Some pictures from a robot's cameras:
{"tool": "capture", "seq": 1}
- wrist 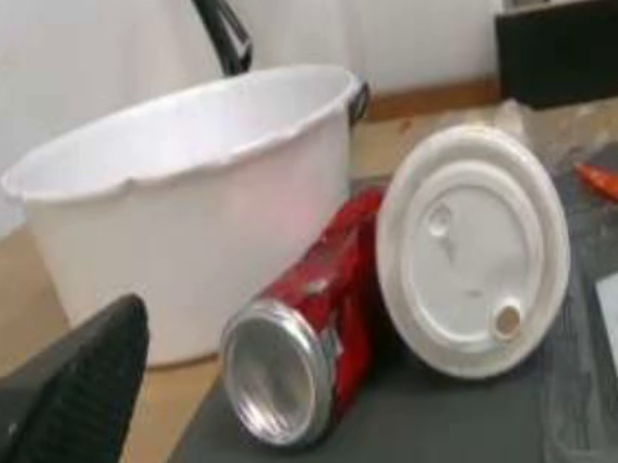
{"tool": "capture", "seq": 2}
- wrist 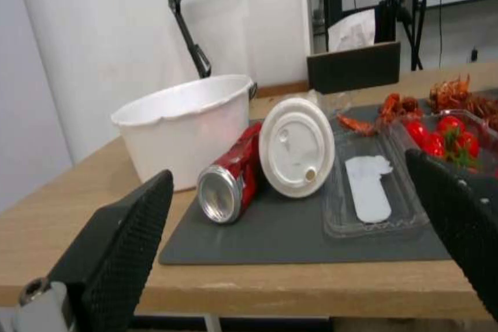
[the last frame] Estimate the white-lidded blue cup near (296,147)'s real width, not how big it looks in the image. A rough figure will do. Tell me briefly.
It's about 9 cm across.
